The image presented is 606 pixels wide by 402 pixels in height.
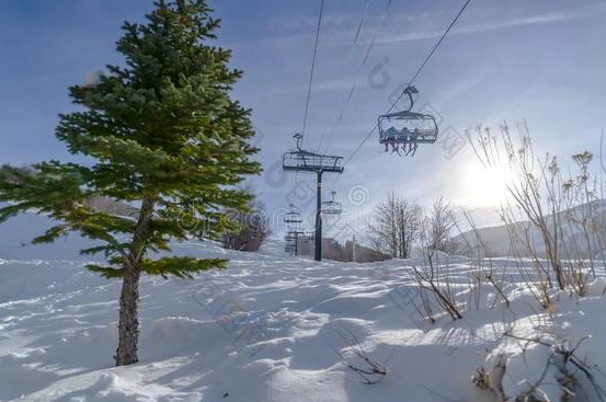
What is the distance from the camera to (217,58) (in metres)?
4.56

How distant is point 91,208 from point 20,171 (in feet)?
3.55

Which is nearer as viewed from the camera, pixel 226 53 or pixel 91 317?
pixel 226 53

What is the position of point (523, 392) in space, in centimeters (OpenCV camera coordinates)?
(131, 114, 189)

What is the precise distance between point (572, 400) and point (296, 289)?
5275 millimetres

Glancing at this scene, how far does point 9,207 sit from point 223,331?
10.3 feet

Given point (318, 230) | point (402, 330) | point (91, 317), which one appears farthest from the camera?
point (318, 230)

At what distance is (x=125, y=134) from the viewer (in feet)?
12.9

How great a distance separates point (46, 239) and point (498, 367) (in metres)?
4.48

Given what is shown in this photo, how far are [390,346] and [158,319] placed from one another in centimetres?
448

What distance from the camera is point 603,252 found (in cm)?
305

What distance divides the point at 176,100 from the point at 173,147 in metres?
0.79

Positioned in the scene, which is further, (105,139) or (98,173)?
(98,173)

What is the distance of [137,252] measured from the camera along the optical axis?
408 centimetres

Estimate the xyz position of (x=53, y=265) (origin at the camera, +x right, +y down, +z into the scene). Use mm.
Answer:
(-9655, 2505, 12738)

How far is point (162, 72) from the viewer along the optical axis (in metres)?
4.19

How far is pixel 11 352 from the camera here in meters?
4.69

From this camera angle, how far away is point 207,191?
13.3 ft

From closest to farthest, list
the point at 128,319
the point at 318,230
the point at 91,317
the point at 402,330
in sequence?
the point at 402,330, the point at 128,319, the point at 91,317, the point at 318,230

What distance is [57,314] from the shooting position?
6.76m

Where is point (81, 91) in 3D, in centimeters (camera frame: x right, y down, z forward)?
(-266, -132, 395)

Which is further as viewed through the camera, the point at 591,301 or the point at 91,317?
the point at 91,317

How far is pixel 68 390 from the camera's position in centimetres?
310
